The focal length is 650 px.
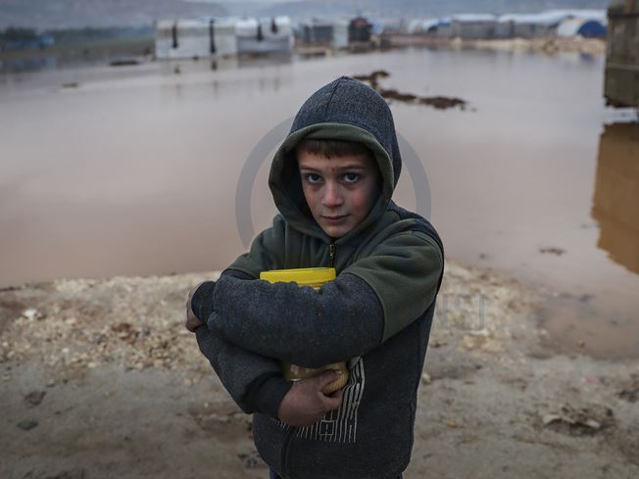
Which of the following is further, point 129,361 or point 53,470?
point 129,361

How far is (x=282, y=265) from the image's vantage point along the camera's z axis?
1589mm

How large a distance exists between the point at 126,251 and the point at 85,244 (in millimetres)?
581

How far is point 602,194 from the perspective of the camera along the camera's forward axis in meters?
8.48

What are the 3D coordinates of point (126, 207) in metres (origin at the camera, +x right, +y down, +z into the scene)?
(-2.44, -0.41, 8.25)

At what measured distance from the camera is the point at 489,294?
5081 millimetres

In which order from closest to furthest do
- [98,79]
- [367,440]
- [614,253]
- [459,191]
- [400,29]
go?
[367,440] < [614,253] < [459,191] < [98,79] < [400,29]

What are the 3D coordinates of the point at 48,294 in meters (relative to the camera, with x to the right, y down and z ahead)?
(-2.09, 0.42, 5.08)

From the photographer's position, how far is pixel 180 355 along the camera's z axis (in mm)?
4167

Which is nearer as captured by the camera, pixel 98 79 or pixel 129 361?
pixel 129 361

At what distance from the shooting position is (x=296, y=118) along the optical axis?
143 centimetres

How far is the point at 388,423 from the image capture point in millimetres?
1456

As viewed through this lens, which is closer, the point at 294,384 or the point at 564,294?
the point at 294,384

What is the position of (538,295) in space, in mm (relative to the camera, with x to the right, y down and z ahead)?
(1771, 450, 5213)

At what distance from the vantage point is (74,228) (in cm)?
747

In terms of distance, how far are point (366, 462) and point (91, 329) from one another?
11.3 ft

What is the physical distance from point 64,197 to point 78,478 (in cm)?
644

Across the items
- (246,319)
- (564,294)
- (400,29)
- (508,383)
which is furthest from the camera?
(400,29)

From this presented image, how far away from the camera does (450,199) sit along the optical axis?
824cm

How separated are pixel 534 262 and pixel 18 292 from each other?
4478 millimetres

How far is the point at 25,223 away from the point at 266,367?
7.27 metres

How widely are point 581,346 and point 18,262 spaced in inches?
208

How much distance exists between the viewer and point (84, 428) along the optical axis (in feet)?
11.4
